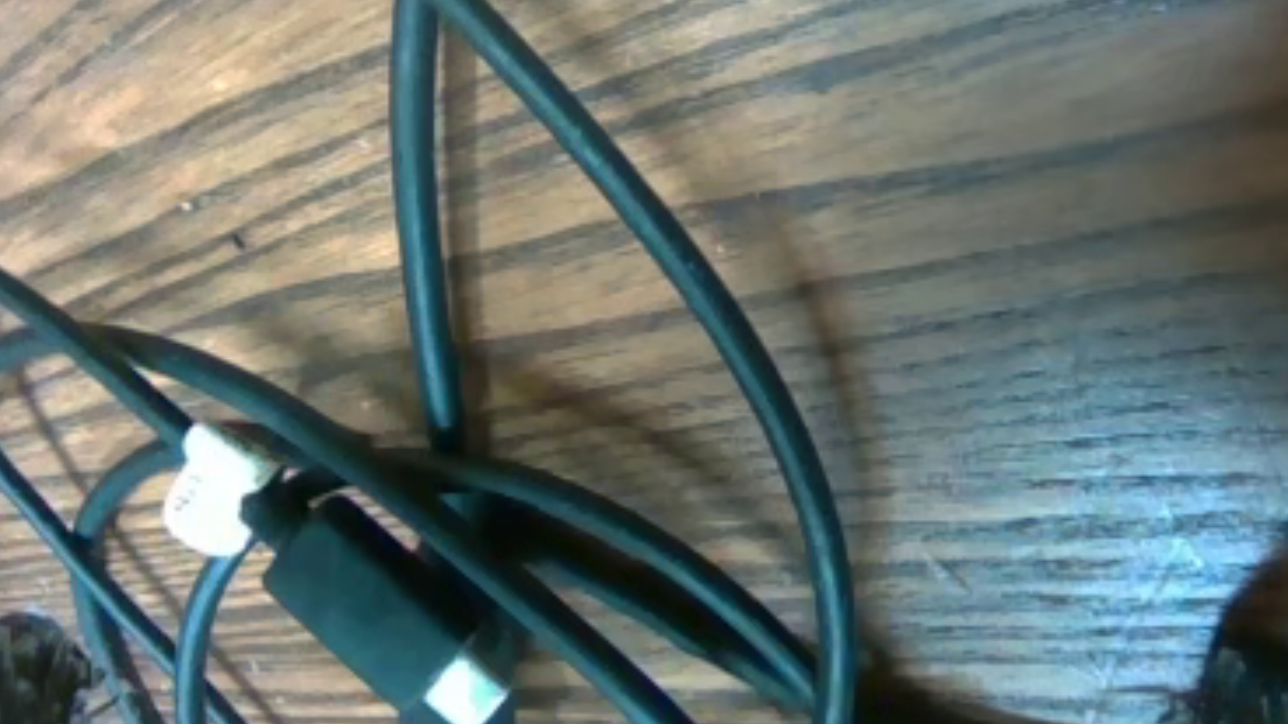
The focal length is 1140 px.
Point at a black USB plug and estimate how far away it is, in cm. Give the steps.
Pixel: (379, 603)
Endpoints: (365, 683), (475, 608)
Size in the image = √((475 − 365)² + (683 − 608)²) = 133 px
Physical size ≈ 1.4 cm
Distance from the camera = focal length × physical size / size in the image = 1140 × 1.4 / 133 = 12.0 cm
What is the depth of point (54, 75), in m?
0.13
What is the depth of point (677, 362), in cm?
10.9
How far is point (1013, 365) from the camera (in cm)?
9.3
